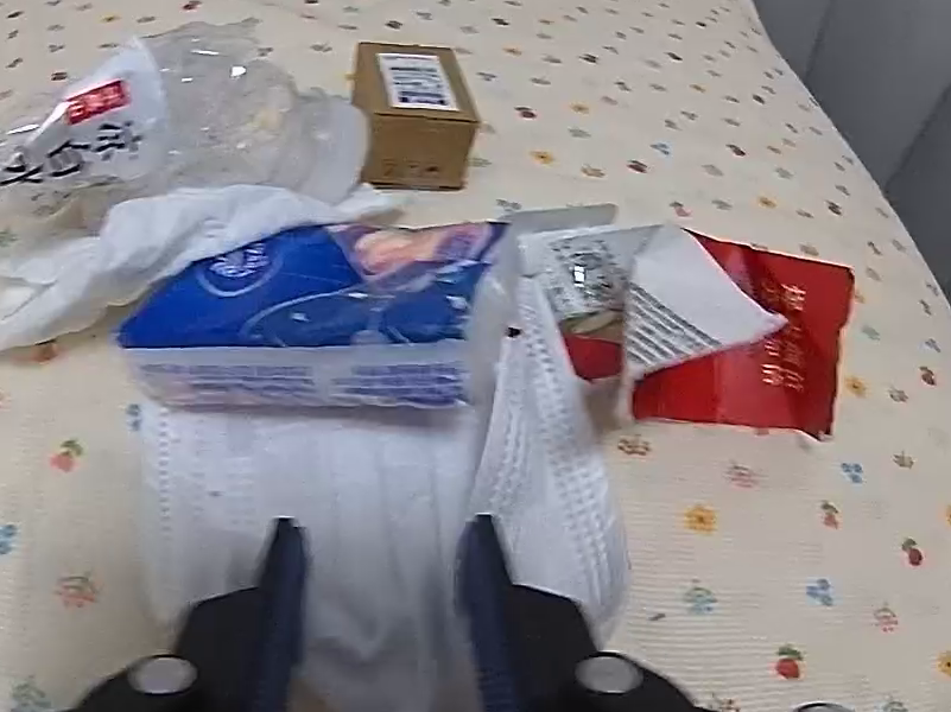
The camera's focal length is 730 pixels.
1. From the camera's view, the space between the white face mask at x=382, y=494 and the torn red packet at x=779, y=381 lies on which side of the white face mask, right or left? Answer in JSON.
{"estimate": "right"}
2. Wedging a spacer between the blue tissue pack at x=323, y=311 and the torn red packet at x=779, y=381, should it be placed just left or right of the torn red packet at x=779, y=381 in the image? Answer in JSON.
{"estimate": "left"}
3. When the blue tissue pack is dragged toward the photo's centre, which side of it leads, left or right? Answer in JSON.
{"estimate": "right"}
